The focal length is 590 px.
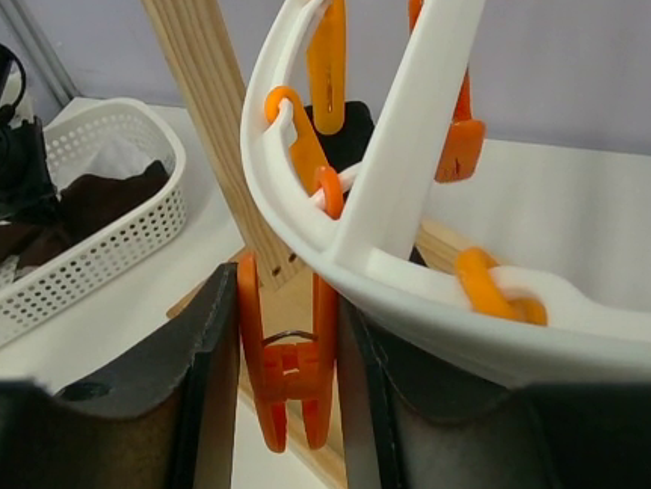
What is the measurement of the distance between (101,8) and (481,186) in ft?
1.812

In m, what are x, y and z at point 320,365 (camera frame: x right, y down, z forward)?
(-0.001, 0.028, 0.137)

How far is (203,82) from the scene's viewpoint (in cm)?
40.9

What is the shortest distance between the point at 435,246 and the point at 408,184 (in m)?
0.459

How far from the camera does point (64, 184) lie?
73.9 centimetres

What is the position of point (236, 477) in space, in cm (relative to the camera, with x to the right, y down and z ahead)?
(-7.4, 19.2, 49.6)

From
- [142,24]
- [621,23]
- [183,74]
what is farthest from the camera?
[142,24]

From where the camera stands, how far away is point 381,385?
0.267ft

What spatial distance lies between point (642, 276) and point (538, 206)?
0.394 feet

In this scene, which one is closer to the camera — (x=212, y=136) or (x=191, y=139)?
(x=212, y=136)

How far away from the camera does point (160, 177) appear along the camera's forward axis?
0.710 m

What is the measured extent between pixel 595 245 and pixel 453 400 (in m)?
0.564

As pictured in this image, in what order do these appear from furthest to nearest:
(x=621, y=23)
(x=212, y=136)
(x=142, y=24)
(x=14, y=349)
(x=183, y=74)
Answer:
1. (x=142, y=24)
2. (x=14, y=349)
3. (x=621, y=23)
4. (x=212, y=136)
5. (x=183, y=74)

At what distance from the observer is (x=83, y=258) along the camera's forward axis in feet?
1.935

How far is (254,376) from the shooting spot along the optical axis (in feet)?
0.447

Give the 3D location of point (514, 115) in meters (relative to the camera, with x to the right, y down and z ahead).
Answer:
(0.214, -0.147, 0.673)

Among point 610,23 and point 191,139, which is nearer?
point 610,23

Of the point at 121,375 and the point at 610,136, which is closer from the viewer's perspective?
the point at 121,375

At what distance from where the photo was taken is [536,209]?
2.036 feet

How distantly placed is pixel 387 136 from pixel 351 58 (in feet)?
1.996

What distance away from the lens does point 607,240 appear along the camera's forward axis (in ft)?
1.908

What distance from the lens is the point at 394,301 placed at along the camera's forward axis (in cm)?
10.1

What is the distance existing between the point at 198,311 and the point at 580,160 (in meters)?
0.627
